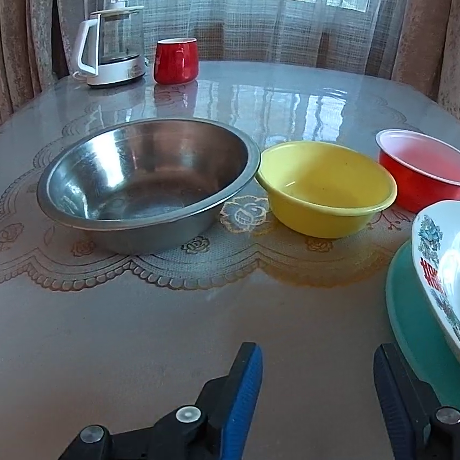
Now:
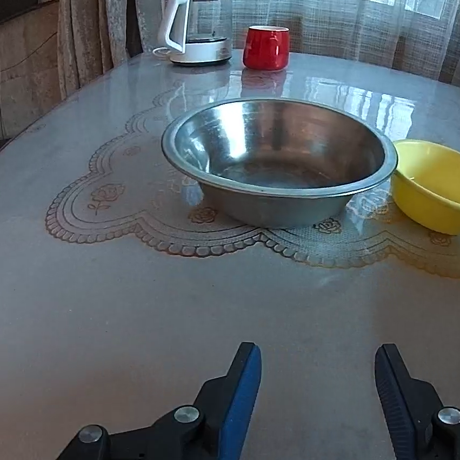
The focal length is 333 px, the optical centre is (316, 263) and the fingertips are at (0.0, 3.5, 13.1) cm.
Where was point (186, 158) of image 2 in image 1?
[60, 199]
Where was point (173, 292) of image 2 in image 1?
[53, 326]
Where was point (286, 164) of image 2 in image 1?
[167, 184]
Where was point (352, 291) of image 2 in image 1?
[212, 312]
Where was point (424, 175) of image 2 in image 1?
[306, 178]
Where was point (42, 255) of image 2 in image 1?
out of view
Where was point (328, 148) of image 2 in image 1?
[202, 164]
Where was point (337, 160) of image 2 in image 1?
[209, 175]
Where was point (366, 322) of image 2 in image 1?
[222, 345]
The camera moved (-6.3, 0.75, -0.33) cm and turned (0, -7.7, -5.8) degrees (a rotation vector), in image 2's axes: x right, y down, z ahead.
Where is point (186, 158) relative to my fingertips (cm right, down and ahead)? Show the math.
In image 1: (60, 199)
Lens distortion: too large to triangulate
Estimated depth ≈ 21.6 cm
Right of the camera ≈ -9.2 cm
Down from the camera ≈ -7.5 cm
Offset = (right, down, depth) − fingertips = (-9.2, -7.5, 21.6) − (0.0, 3.5, 13.1) = (-9.2, -11.0, 8.5) cm
Between the fingers? no
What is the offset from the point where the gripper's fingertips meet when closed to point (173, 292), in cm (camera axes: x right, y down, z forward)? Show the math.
In image 1: (53, 326)
Lens distortion: too large to triangulate
Estimated depth ≈ 18.2 cm
Right of the camera ≈ -8.4 cm
Down from the camera ≈ 1.7 cm
Offset = (right, down, depth) − fingertips = (-8.4, 1.7, 18.2) − (0.0, 3.5, 13.1) = (-8.4, -1.8, 5.1) cm
Between the fingers? no
